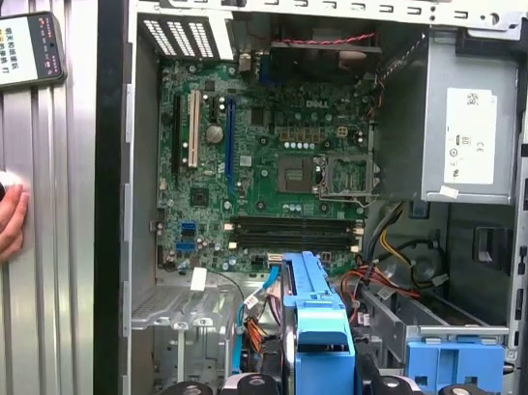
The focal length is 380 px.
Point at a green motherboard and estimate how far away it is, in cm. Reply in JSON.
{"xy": [263, 168], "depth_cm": 44.7}
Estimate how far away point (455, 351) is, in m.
0.317
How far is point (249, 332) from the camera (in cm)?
42.6
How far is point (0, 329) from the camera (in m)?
0.457
